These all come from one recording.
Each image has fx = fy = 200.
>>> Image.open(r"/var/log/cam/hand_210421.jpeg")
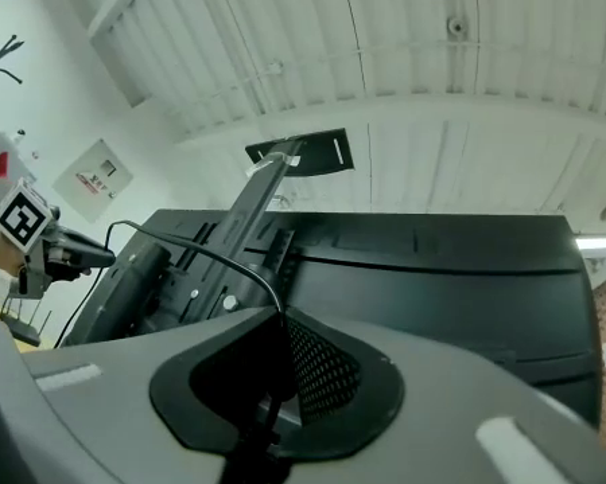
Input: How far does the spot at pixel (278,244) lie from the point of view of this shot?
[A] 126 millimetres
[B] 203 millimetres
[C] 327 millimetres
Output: C
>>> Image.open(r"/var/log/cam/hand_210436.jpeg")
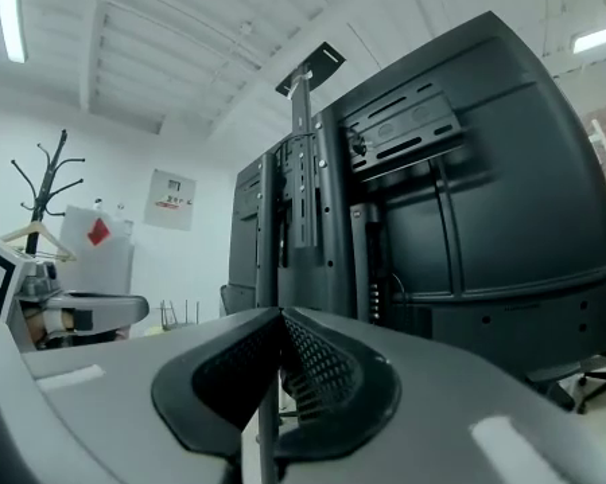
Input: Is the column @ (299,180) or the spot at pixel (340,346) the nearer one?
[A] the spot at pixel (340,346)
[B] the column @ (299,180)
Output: A
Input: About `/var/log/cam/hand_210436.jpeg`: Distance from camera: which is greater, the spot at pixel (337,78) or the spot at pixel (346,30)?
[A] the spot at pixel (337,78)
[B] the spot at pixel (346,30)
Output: A
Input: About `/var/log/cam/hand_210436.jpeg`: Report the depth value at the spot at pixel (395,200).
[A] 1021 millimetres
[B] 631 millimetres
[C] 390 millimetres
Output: C
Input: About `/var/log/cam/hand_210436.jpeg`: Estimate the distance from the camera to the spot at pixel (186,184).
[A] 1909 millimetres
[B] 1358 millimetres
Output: A
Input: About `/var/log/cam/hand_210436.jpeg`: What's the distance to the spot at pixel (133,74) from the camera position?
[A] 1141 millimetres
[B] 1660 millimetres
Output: A
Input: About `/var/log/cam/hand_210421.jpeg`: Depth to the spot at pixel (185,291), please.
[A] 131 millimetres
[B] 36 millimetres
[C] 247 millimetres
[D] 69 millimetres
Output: C
